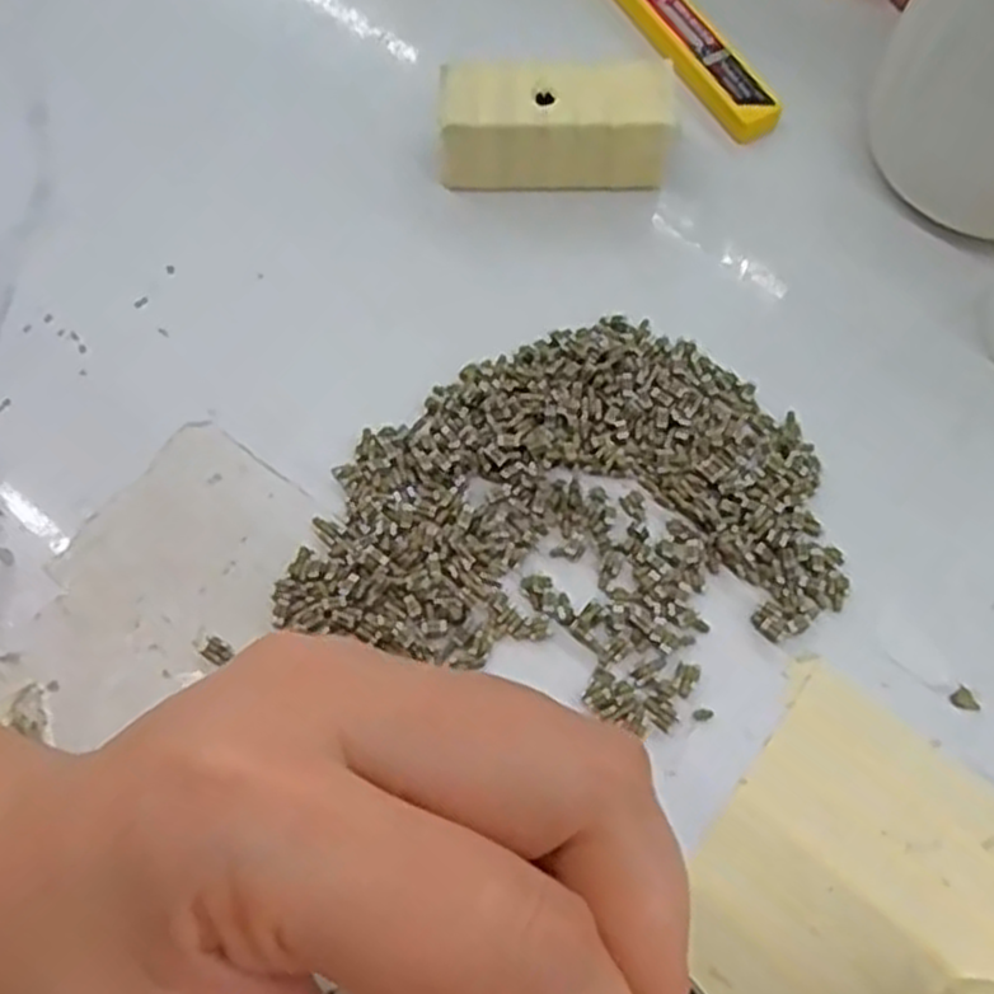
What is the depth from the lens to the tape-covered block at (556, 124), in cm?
28.1
